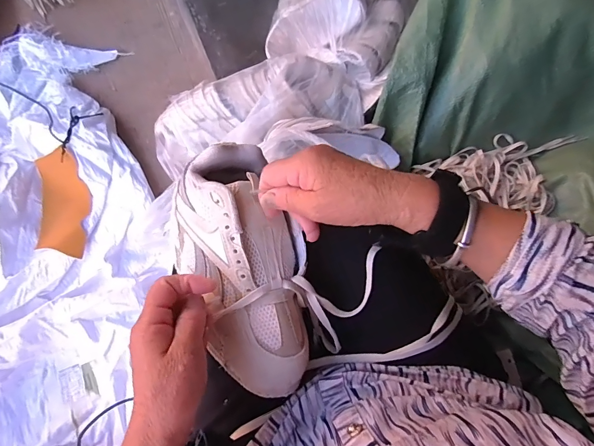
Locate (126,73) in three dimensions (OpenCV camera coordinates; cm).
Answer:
(-42.8, -37.5, 88.5)

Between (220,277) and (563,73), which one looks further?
(563,73)

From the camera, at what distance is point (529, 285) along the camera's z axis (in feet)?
0.86

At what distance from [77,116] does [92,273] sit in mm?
341

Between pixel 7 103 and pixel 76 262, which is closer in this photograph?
pixel 76 262

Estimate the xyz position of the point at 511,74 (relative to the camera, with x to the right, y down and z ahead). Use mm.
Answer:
(390, -271, 643)

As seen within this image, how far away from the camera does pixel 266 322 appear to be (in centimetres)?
32.5

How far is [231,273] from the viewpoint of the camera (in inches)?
12.78

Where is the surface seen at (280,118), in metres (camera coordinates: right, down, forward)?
(-0.034, -0.212, 0.719)

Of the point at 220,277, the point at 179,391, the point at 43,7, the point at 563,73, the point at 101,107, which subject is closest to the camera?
the point at 179,391

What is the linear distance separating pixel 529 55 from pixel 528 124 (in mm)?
134

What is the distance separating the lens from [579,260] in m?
0.25

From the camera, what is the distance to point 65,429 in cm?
69.0

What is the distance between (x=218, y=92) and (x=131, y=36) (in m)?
0.41

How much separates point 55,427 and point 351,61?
2.999 feet

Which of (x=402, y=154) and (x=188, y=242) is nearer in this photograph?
(x=188, y=242)

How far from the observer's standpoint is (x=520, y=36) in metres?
0.62

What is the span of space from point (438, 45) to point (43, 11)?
96.5cm

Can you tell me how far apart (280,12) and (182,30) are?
28.1cm

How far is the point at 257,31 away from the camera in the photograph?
40.41 inches

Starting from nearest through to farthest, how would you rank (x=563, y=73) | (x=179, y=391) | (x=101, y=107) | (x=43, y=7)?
(x=179, y=391), (x=563, y=73), (x=101, y=107), (x=43, y=7)

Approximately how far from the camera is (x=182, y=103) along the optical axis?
0.74 meters

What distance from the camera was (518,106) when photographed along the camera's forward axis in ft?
2.25
